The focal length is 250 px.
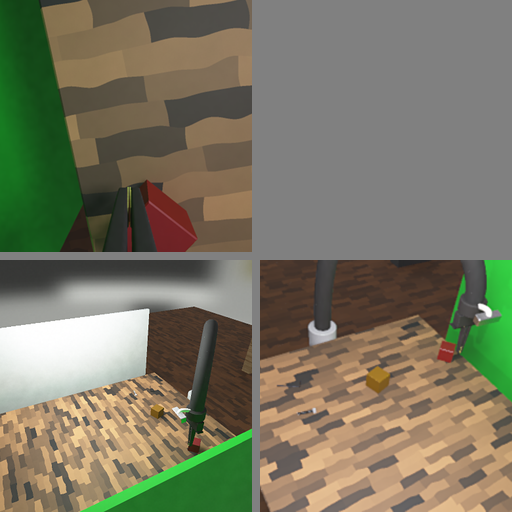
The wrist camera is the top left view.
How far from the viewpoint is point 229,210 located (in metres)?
0.22

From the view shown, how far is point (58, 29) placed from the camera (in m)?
0.20

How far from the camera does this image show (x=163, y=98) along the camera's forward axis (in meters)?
0.21

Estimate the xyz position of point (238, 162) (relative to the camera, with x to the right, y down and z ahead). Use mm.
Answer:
(95, 31, 212)

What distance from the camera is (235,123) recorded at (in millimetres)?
208

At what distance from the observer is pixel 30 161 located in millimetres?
547

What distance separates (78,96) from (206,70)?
0.347ft

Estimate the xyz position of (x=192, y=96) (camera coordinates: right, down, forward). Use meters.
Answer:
(0.054, -0.024, 0.207)

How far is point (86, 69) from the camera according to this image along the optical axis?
20.8 cm

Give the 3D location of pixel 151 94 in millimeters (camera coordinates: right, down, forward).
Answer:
(21, -26, 208)

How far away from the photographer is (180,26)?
0.658ft

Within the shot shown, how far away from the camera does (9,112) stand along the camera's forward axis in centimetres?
49.9

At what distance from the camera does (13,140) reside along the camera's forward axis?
19.45 inches

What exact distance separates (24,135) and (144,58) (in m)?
0.41
